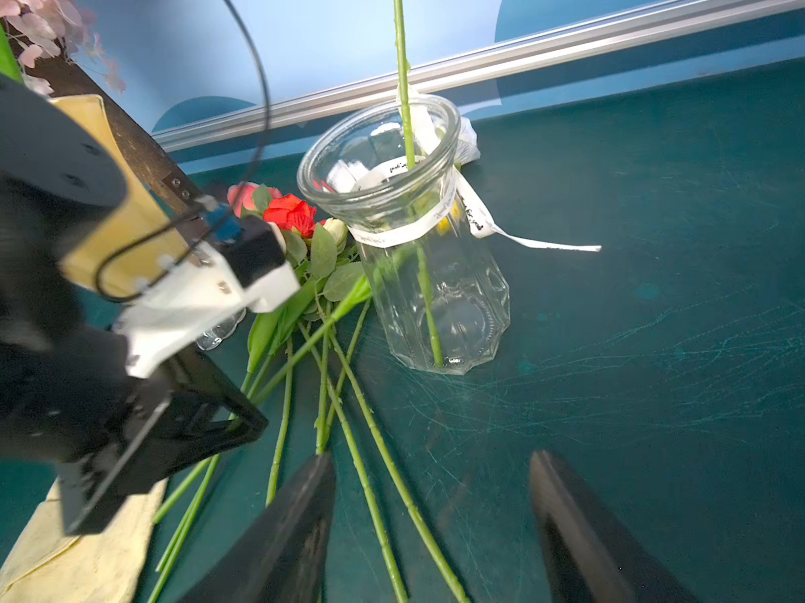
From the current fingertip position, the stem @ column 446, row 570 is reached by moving 0.5 inches to the right, 6.2 inches down and 2.1 inches forward.
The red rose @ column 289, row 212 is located 15.7 inches from the end effector's fingertips.
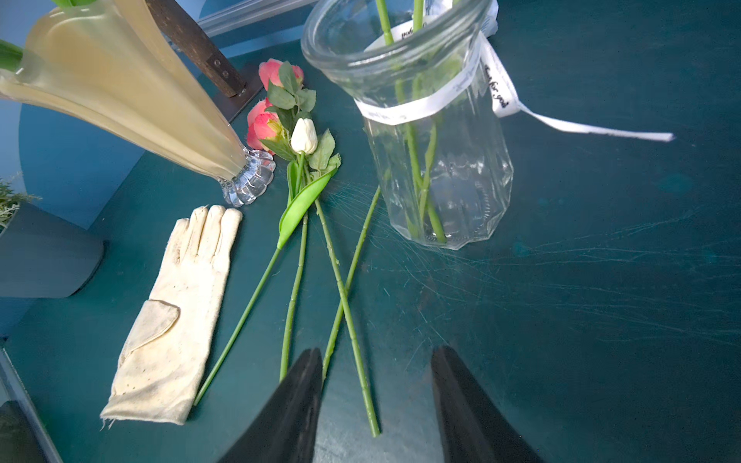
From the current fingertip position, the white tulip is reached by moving 3.5 inches to the left, 0.8 inches up and 11.4 inches forward.
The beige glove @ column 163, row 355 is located 13.3 inches from the end effector's fingertips.
